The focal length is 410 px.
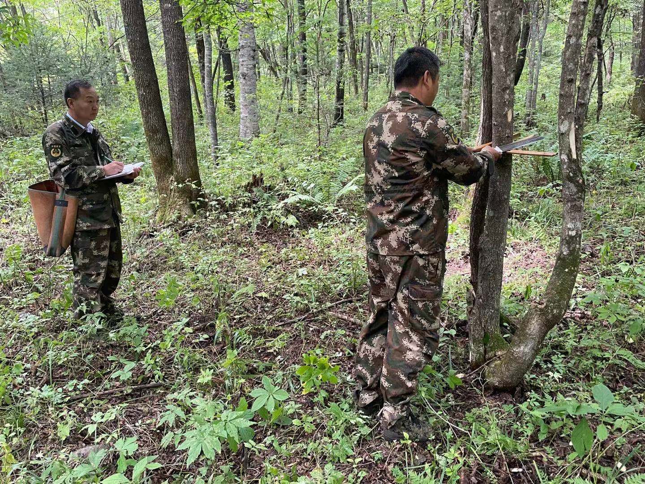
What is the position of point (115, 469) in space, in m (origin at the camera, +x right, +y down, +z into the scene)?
(-1.37, 1.50, 2.71)

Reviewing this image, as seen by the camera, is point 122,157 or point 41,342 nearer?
point 41,342

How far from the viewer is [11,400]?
3.29 meters

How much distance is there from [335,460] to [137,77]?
6478 mm

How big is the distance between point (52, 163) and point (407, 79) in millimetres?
3352

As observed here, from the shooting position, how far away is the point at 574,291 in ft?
13.4

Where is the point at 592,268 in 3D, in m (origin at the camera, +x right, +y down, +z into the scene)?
(2.96, 0.29, 4.49)

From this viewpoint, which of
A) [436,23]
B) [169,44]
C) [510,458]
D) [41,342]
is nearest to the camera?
[510,458]

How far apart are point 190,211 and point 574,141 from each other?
18.2 feet

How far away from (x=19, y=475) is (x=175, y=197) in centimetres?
470

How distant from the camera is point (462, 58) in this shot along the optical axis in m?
14.7

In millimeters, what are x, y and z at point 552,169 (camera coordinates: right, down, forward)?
(4099, -1289, 7301)

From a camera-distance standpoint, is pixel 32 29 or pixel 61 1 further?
pixel 61 1

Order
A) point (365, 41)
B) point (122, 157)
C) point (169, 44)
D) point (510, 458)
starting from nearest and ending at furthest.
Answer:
point (510, 458)
point (169, 44)
point (122, 157)
point (365, 41)

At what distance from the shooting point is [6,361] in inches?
147

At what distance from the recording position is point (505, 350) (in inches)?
123

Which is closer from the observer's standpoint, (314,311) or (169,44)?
(314,311)

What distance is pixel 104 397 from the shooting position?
3367mm

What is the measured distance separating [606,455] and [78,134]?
5000mm

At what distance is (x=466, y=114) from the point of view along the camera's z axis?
9.59 meters

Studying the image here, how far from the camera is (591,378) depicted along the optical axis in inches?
121

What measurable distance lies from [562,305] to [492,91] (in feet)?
5.23

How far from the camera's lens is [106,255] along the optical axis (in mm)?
4180
